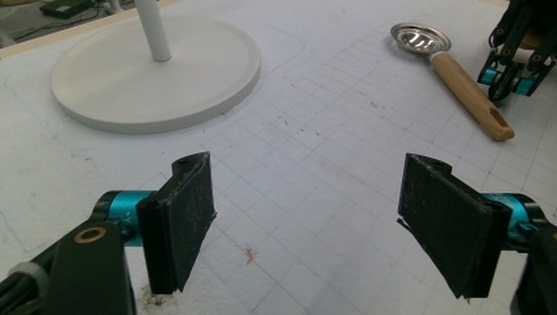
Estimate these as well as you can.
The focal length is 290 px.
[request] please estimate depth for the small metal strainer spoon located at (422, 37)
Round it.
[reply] 14 inches
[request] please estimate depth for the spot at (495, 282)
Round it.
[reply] 7 inches
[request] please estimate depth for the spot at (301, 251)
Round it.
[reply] 7 inches
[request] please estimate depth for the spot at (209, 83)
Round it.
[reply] 11 inches
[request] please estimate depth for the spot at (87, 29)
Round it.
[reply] 15 inches
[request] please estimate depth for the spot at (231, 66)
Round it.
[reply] 12 inches
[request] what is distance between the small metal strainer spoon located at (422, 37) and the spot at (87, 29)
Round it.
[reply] 18 inches
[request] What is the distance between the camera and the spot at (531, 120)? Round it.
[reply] 11 inches
